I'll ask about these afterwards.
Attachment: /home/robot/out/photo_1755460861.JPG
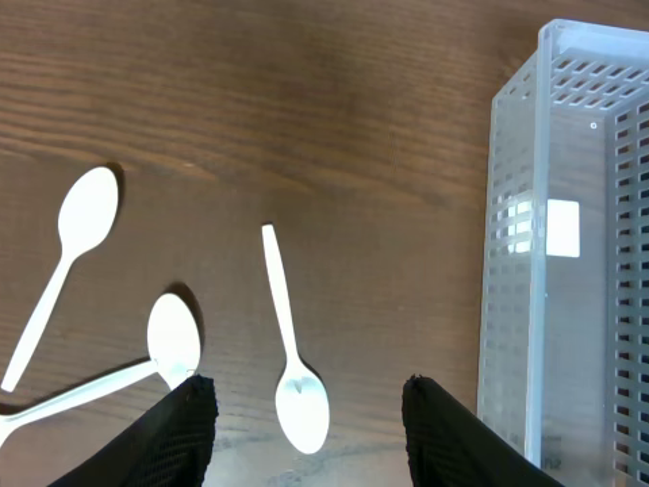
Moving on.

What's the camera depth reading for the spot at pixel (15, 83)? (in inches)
12.5
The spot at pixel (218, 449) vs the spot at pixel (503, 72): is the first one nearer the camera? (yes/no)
Yes.
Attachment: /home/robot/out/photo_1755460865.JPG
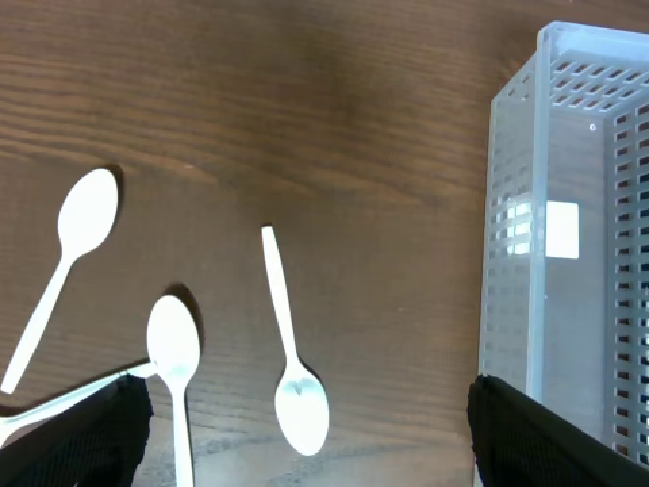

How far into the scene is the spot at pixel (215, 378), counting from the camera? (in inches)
12.4
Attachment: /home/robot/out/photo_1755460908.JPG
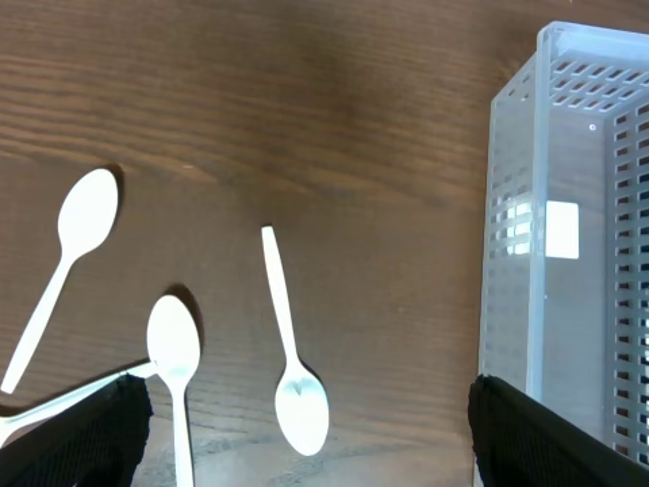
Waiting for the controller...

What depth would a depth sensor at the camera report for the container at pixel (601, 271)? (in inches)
14.3
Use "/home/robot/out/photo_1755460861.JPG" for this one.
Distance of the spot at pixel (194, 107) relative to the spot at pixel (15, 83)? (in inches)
5.3
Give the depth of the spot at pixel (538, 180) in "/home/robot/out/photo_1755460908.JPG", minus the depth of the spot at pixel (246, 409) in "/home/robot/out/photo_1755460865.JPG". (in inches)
-1.8
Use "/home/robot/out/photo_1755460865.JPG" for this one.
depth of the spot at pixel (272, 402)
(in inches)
12.5
